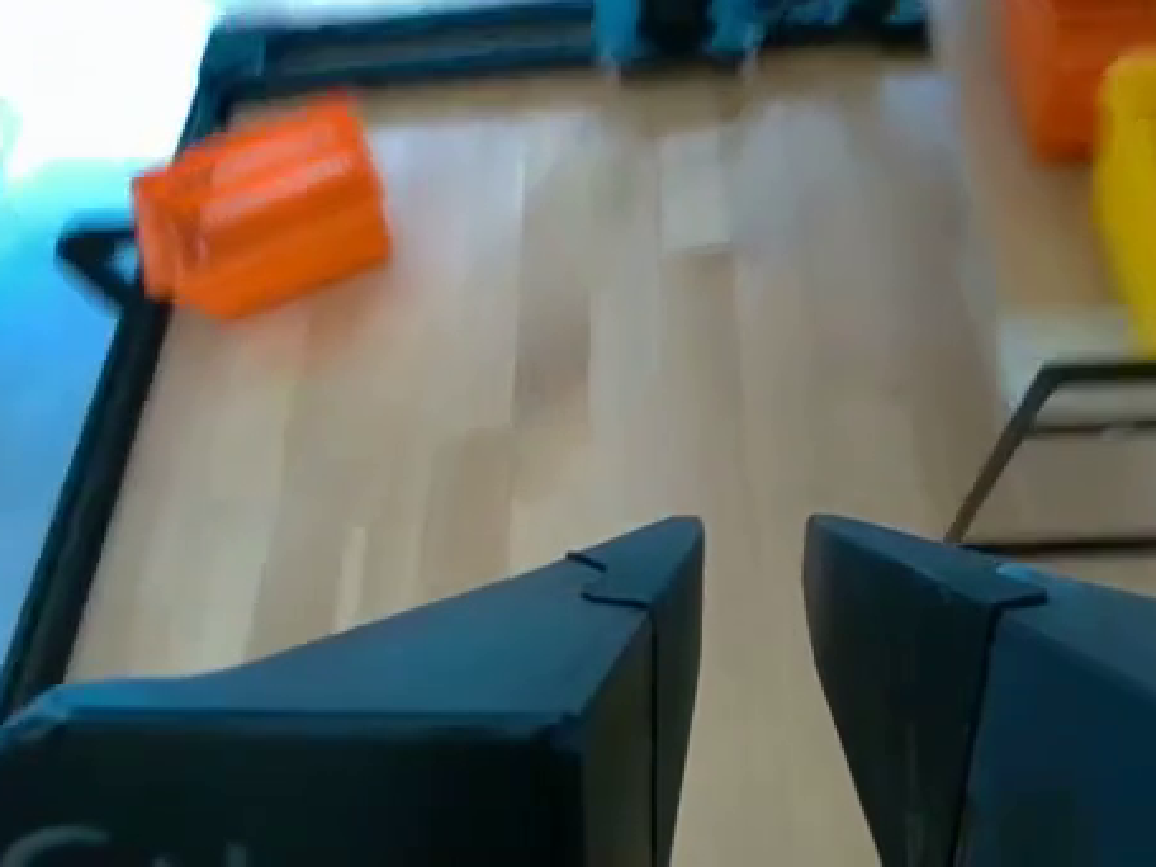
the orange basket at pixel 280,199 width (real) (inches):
6
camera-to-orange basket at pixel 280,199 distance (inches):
24
